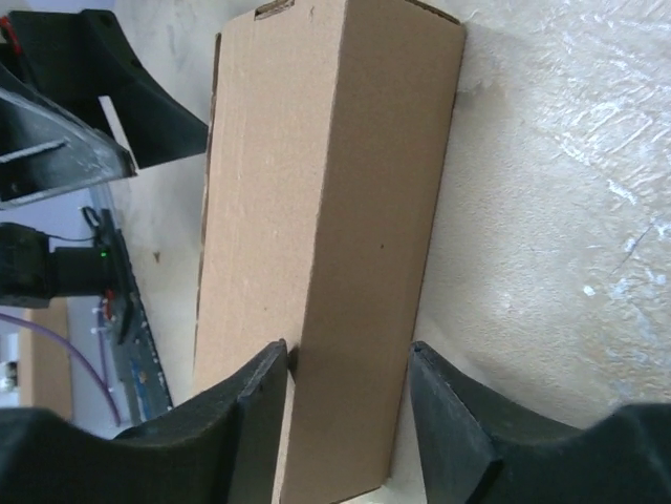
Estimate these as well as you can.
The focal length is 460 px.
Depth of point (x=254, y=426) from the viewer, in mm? 96 mm.
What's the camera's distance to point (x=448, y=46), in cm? 15 cm.
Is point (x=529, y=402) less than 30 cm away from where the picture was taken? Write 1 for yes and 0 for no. 1
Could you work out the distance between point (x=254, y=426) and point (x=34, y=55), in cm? 27 cm.
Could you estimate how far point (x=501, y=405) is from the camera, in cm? 9 cm.
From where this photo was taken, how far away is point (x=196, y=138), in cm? 28 cm.
